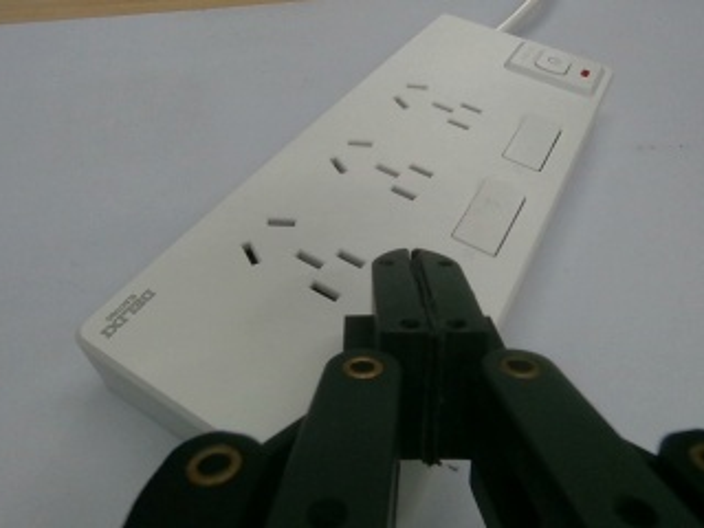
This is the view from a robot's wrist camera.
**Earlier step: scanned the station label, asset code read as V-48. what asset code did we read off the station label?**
Asset code V-48

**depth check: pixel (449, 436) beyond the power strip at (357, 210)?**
nope

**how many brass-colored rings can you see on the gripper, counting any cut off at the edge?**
There are four brass-colored rings in view.

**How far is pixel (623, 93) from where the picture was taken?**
24.1 centimeters

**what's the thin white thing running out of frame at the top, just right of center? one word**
Cable

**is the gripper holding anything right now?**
No, the jaws are closed with nothing visible between them.

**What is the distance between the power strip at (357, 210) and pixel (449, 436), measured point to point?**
7.9 centimeters

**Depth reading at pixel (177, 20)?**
25.8 centimeters

